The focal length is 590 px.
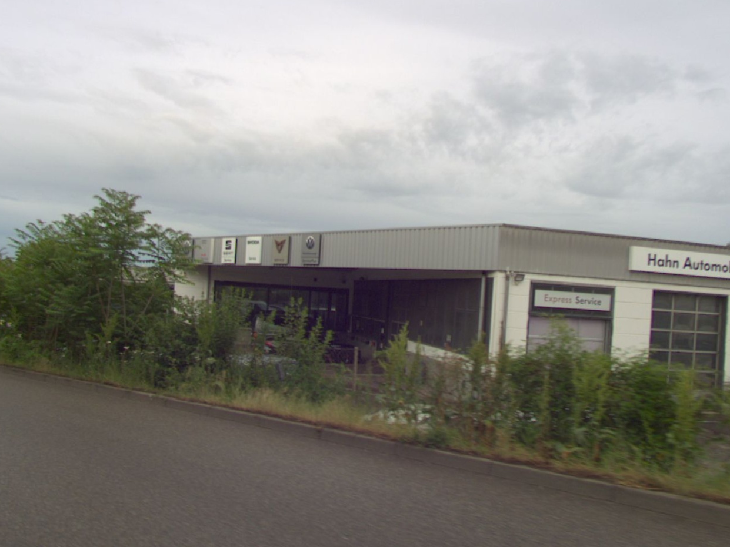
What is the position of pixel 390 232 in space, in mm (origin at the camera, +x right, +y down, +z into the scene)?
(890, -1410, 21105)

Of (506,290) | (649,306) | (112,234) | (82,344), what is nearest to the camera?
(112,234)

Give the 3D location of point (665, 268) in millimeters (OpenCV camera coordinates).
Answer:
(9660, -137, 19547)

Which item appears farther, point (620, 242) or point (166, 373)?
point (620, 242)

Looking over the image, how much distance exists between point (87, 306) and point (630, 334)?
53.1 ft

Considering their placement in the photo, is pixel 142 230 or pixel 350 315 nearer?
pixel 142 230

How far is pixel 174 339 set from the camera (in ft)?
33.1

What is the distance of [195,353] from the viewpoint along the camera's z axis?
9.35m

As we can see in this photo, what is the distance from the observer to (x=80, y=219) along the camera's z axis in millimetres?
11236

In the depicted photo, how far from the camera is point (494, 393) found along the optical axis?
18.0 meters

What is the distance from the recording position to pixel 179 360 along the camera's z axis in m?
9.88

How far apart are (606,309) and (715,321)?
182 inches

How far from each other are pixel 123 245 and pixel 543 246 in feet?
41.5

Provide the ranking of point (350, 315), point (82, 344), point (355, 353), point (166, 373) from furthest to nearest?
point (350, 315)
point (82, 344)
point (166, 373)
point (355, 353)

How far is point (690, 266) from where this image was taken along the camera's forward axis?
19795 mm

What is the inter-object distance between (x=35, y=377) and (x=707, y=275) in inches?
786

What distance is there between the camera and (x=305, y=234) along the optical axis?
79.7 feet

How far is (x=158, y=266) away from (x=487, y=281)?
10.8 metres

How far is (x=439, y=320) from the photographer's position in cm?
2191

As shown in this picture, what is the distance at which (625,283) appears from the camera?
63.5 feet

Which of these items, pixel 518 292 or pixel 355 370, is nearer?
pixel 355 370

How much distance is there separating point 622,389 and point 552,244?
12760 millimetres

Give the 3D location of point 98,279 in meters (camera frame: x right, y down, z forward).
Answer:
(-5.46, 0.12, 11.73)
